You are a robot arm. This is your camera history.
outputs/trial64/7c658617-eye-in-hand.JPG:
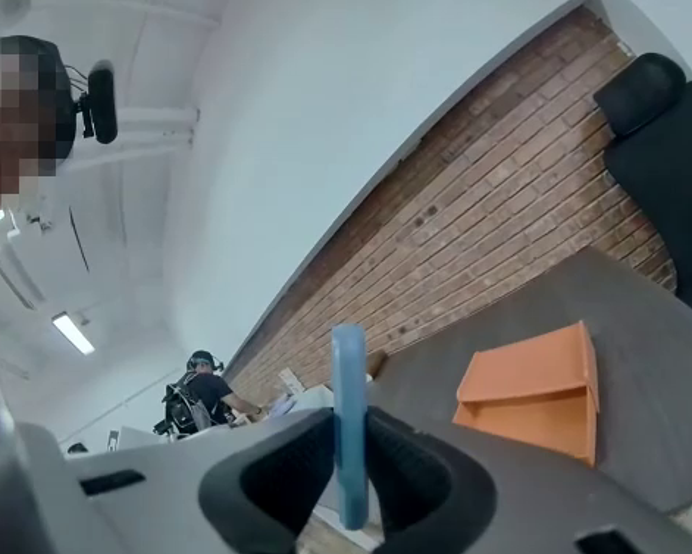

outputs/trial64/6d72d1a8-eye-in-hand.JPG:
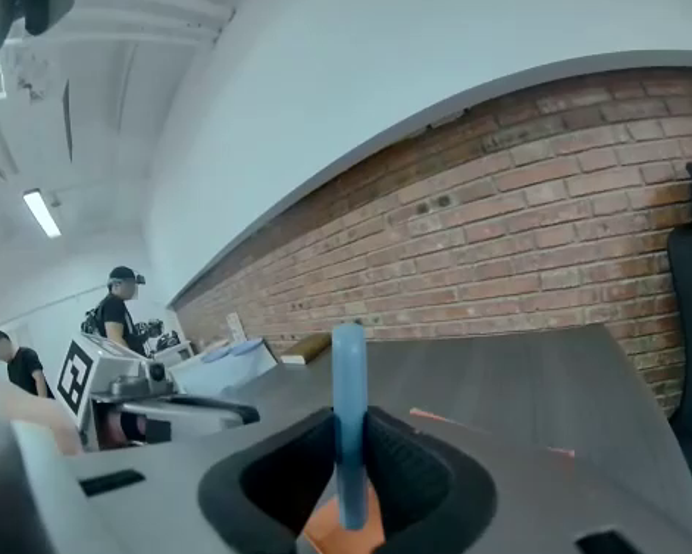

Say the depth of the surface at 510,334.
about 55.2 cm

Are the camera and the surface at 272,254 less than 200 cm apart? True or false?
true

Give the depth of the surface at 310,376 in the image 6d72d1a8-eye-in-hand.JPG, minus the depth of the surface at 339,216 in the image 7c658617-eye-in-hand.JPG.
-18.3 cm

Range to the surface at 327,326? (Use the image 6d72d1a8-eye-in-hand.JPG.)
about 103.1 cm

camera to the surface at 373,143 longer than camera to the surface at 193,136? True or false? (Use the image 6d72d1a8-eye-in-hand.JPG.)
false

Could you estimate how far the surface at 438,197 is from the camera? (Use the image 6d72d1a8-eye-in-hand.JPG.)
about 62.5 cm

